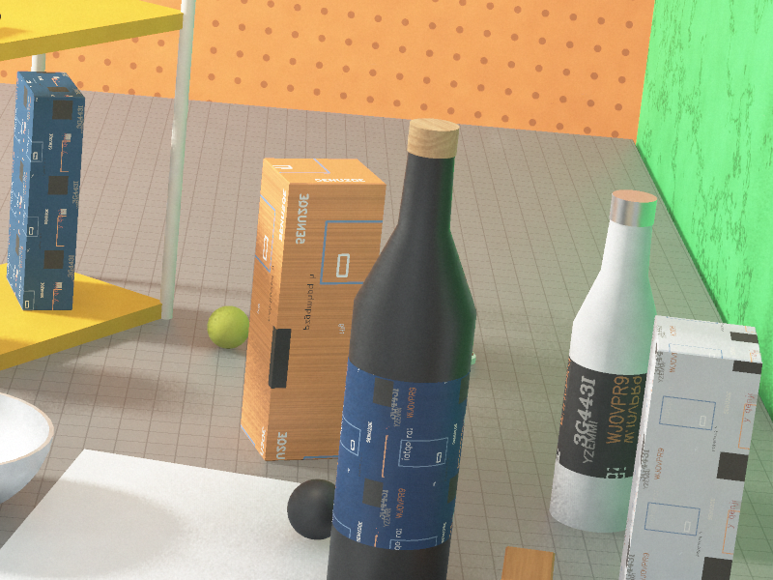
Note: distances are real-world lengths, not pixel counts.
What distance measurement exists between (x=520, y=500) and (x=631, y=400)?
12.2 centimetres

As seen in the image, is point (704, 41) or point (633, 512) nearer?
point (633, 512)

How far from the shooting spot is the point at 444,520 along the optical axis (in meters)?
1.508

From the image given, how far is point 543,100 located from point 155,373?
6.634 feet

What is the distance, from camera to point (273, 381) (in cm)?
170.5

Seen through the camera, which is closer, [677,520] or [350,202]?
[677,520]

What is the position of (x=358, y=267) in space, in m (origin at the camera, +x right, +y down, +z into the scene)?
(-0.019, -0.016, 1.698)

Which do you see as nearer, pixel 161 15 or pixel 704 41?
pixel 161 15

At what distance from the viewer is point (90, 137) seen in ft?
8.318

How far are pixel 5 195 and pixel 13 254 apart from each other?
1.061 feet

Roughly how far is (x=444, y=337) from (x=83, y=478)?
33.0 centimetres

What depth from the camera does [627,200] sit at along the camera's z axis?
5.265 ft

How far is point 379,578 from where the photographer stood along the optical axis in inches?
59.16

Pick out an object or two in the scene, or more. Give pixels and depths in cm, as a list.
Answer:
- ball (228, 327): 192.5 cm

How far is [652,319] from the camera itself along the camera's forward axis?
5.345 ft

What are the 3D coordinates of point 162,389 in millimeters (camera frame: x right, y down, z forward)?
(-170, 75, 1842)

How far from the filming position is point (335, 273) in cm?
169.3

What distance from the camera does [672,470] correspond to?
1410 millimetres
